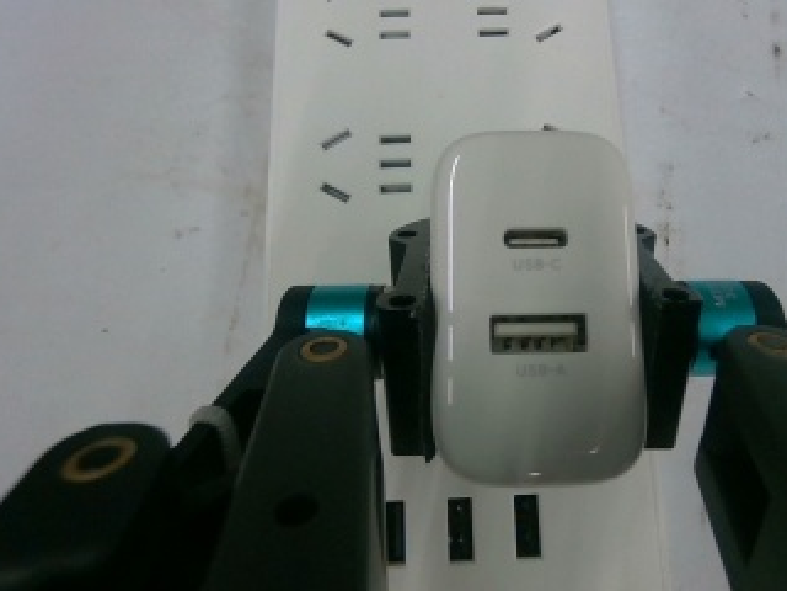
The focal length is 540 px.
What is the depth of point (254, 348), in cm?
14.8
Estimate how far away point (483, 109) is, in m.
0.132
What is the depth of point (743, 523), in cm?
6.8
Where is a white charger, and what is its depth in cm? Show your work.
Location: (537, 375)
Edge pixels: (527, 134), (541, 481)
Span in the image = √((541 - 527)² + (481 - 134)²) = 347 px
Actual span ≈ 5.9 cm
Depth = focal length · actual span / span in the image = 540 · 5.9 / 347 = 9.2 cm
